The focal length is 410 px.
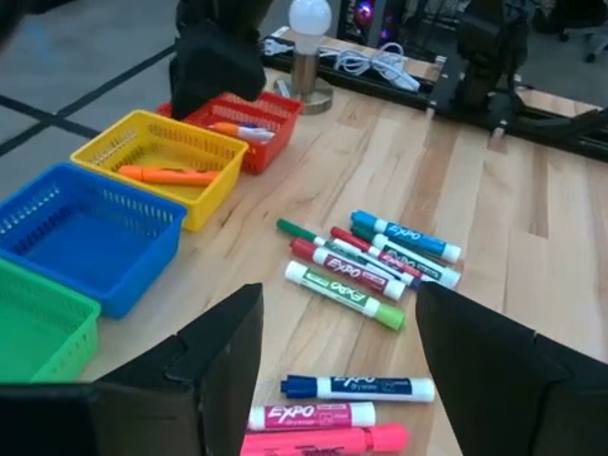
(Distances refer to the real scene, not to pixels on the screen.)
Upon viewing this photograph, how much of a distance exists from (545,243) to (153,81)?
7.655ft

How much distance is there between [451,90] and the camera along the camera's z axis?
663mm

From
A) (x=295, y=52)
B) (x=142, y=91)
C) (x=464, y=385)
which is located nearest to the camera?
(x=464, y=385)

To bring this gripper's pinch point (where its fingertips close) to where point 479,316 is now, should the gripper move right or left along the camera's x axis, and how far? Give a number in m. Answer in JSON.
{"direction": "right", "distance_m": 0.025}

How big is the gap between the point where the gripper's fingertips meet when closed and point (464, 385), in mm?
37

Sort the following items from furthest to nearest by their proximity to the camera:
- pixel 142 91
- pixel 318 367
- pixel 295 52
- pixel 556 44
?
pixel 556 44 → pixel 142 91 → pixel 295 52 → pixel 318 367

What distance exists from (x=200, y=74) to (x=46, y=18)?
3.302 metres

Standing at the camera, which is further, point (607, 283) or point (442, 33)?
point (442, 33)

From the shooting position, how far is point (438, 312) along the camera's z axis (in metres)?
0.092

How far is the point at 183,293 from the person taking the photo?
38.3 cm

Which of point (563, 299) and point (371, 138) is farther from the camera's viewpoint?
point (371, 138)

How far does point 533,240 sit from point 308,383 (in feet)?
1.062

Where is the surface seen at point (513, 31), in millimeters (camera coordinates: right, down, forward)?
(272, -255, 528)

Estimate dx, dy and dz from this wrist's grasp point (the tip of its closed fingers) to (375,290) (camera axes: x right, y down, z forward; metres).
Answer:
(0.059, 0.041, 0.292)

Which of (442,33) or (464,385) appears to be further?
(442,33)

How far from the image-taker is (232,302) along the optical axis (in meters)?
0.091

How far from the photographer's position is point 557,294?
418 millimetres

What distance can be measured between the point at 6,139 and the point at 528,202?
2.144 metres

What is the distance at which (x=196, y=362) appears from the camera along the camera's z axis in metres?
0.064

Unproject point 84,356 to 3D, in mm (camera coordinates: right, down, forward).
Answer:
(-170, 100, 315)

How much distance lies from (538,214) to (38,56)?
285.7cm

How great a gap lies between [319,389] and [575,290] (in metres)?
0.299

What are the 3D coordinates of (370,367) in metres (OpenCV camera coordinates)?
(0.057, 0.119, 0.346)

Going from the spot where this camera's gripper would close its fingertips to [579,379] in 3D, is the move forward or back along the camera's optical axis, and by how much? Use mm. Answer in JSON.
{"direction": "back", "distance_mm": 51}

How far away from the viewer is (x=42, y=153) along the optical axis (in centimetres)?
181.1

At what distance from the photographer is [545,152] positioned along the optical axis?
0.604m

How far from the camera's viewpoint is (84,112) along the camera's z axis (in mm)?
2060
